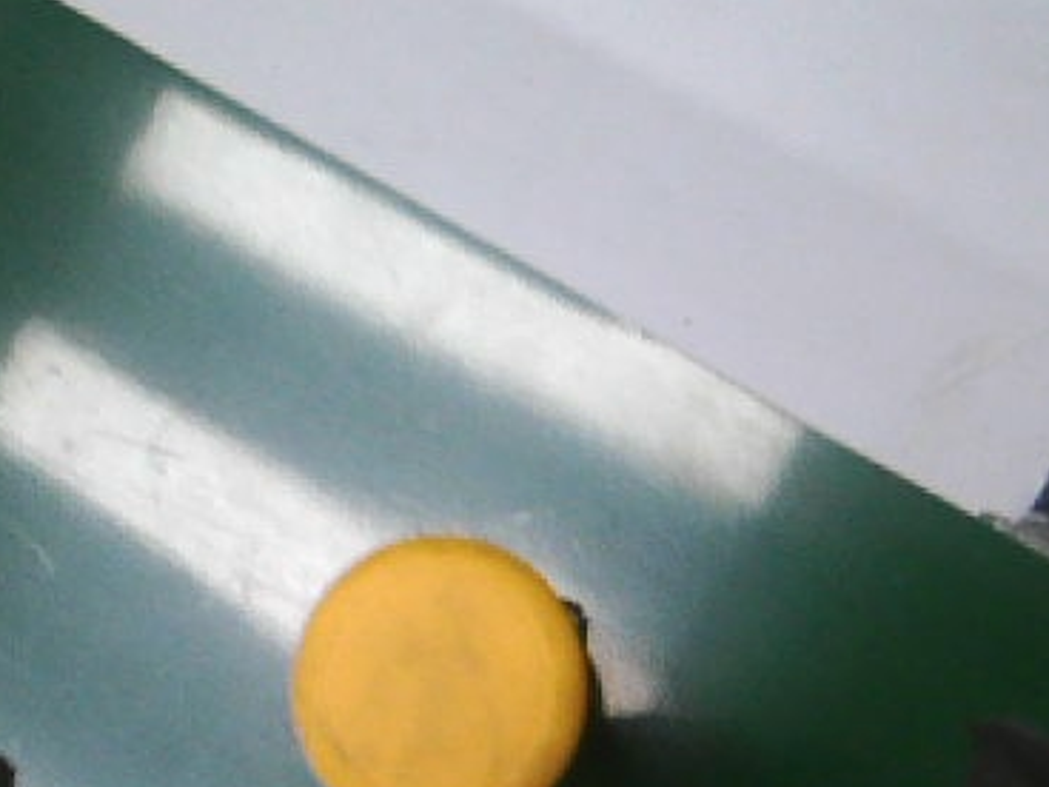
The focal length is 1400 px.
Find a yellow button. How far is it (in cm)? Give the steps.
Pixel: (440, 691)
Edges: (295, 688), (588, 688)
Size in pixels = 588 - 295 = 293 px
Physical size ≈ 3.4 cm
Depth = focal length × physical size / size in pixels = 1400 × 3.4 / 293 = 16.2 cm
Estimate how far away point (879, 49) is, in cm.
34.0
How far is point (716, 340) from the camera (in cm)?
33.0
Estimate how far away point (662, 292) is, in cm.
33.4
